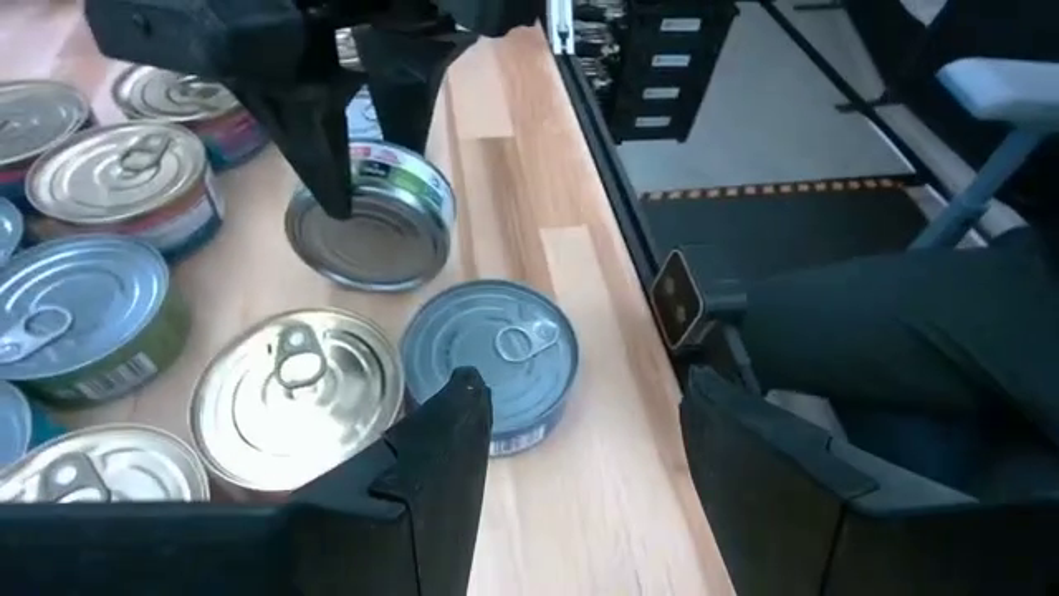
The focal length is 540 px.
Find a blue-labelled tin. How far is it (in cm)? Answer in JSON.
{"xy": [493, 351], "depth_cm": 26.1}
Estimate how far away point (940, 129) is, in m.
2.03
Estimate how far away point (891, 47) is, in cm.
231.8
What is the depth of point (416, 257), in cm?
28.1
